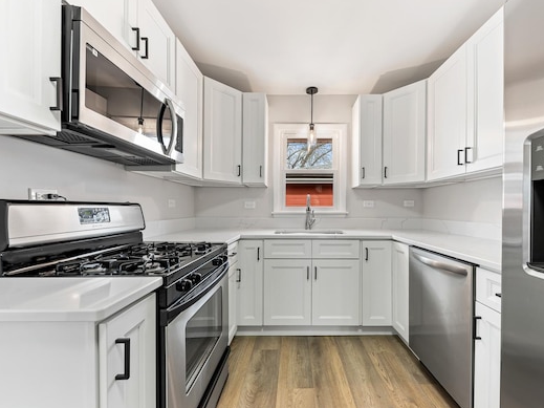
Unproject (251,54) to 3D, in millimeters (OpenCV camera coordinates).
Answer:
(-165, -1242, 2565)

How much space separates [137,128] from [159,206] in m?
1.20

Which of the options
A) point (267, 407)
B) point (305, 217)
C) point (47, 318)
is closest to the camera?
point (47, 318)

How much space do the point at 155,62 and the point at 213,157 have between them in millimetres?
1020

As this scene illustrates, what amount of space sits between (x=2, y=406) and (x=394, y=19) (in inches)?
102

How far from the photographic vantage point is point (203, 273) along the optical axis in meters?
1.54

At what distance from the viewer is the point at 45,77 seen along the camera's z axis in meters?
1.03

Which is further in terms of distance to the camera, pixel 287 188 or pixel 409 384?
pixel 287 188

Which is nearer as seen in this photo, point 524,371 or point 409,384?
point 524,371

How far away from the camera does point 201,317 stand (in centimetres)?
153

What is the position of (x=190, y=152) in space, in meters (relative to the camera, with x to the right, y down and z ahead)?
(-0.61, -0.38, 2.35)

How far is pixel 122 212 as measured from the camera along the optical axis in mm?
1863

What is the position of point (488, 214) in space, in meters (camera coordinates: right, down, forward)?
(1.64, 0.08, 2.16)

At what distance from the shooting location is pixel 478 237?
226cm

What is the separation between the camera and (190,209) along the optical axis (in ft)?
10.8

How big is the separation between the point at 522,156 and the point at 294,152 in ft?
8.75

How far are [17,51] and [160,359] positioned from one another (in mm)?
1054

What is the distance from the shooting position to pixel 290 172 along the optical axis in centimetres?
344

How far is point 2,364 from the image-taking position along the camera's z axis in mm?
787

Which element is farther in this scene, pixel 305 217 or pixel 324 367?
pixel 305 217

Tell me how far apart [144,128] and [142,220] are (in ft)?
2.41

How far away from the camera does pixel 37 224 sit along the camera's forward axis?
4.15ft

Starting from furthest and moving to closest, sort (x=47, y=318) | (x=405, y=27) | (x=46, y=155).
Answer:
1. (x=405, y=27)
2. (x=46, y=155)
3. (x=47, y=318)
